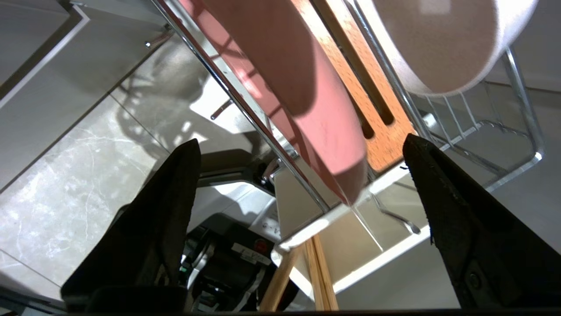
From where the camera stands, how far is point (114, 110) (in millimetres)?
767

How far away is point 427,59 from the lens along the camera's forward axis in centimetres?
19.4

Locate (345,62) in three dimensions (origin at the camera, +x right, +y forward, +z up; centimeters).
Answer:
(4.4, 19.0, 6.5)

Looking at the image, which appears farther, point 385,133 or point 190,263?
point 190,263

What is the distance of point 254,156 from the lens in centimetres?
81.7

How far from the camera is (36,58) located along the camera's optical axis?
0.301 meters

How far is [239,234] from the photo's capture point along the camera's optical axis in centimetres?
63.3

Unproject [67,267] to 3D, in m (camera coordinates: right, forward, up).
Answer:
(-0.676, 0.900, -0.342)

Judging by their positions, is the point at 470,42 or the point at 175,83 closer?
the point at 470,42

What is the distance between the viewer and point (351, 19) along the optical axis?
18.2cm

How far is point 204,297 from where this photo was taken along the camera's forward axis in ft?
2.378

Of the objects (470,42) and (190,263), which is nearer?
(470,42)

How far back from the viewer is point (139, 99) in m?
0.763

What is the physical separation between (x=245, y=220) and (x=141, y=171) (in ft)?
1.297

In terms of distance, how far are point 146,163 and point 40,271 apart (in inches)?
20.15

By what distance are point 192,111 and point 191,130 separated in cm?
5.3

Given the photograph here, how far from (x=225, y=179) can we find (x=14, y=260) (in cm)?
80.8

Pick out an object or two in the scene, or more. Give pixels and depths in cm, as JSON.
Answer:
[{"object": "bowl", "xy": [438, 40], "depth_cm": 18.1}]
